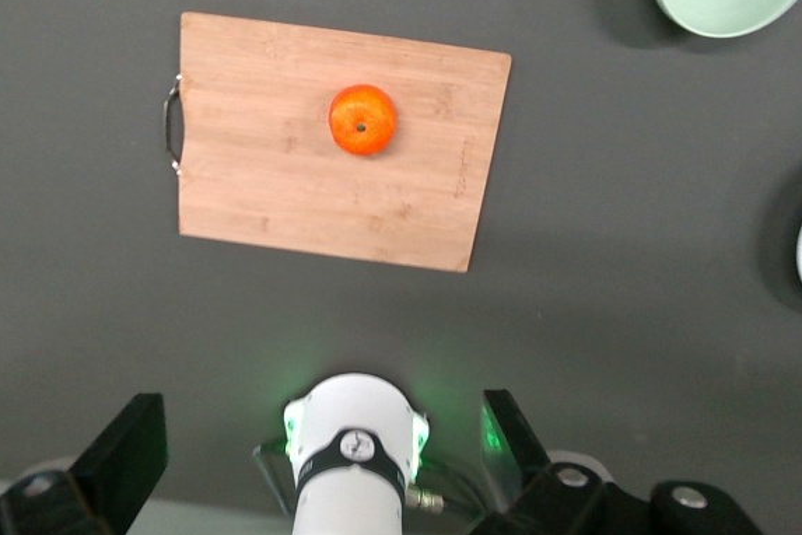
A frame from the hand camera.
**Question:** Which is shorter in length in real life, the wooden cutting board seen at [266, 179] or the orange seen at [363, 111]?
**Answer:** the orange

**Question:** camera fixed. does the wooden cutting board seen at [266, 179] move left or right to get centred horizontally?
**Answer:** right

